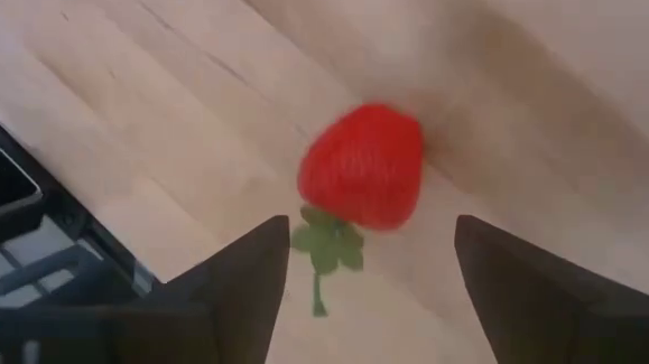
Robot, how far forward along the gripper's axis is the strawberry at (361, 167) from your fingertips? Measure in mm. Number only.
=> 7
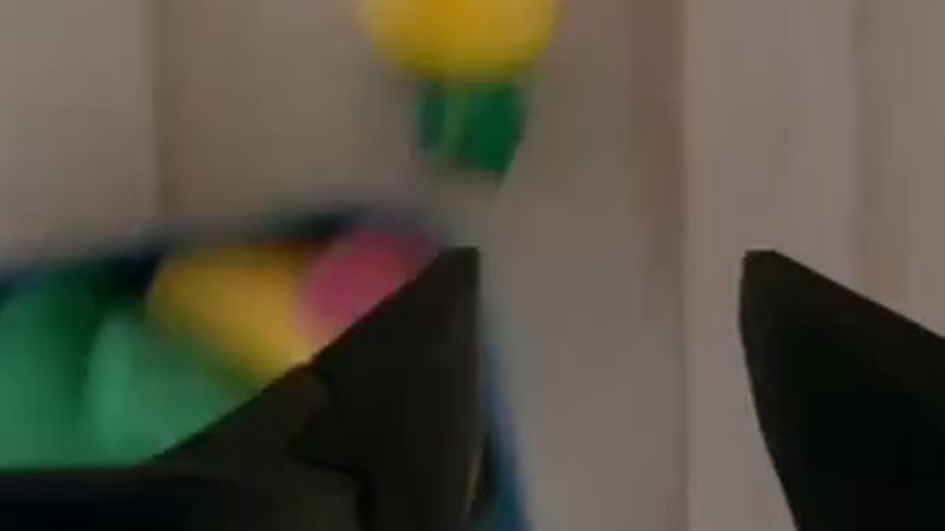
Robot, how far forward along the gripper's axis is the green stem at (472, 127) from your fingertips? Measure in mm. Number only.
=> 105
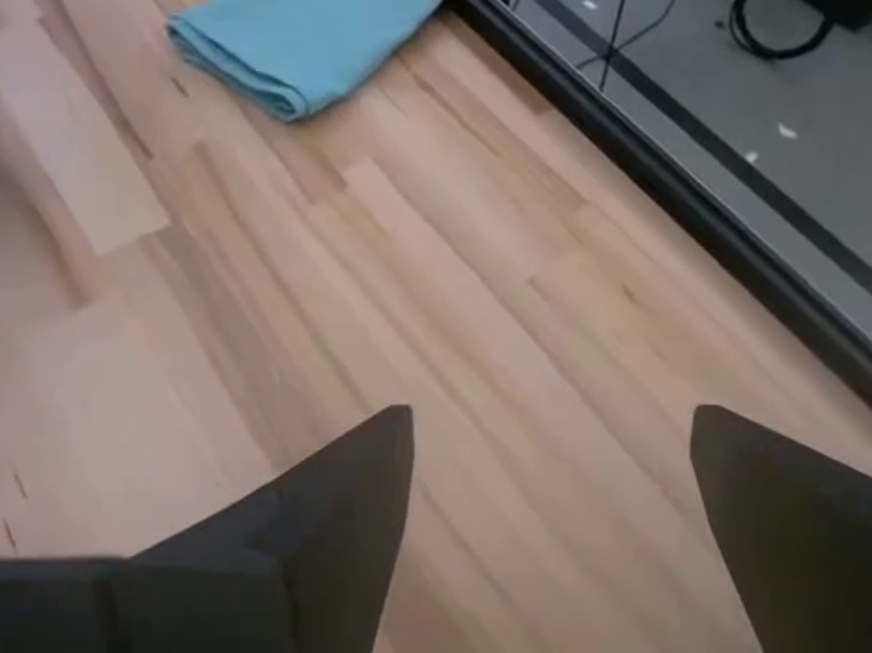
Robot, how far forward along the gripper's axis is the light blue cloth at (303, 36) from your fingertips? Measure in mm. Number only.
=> 353
